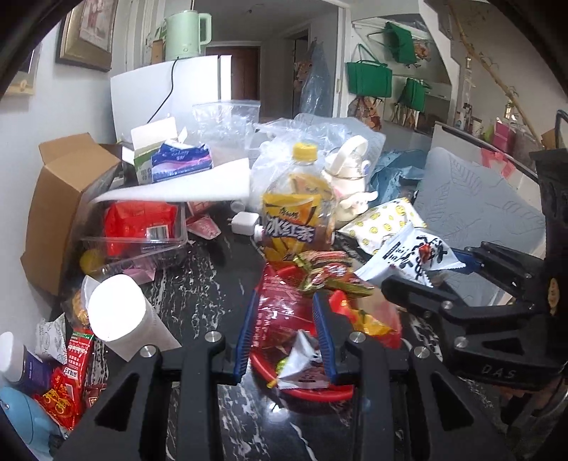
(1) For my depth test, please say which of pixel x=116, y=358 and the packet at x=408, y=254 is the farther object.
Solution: Looks like pixel x=116, y=358.
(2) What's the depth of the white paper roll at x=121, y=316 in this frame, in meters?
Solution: About 0.130 m.
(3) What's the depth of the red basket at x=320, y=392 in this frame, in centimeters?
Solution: Roughly 16.1 cm from the viewpoint.
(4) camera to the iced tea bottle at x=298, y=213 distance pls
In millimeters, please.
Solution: The depth is 262 mm.
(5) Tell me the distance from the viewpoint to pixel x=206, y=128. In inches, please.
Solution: Pixel x=206, y=128 sits about 18.8 in away.
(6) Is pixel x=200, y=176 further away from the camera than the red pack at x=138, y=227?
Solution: Yes.
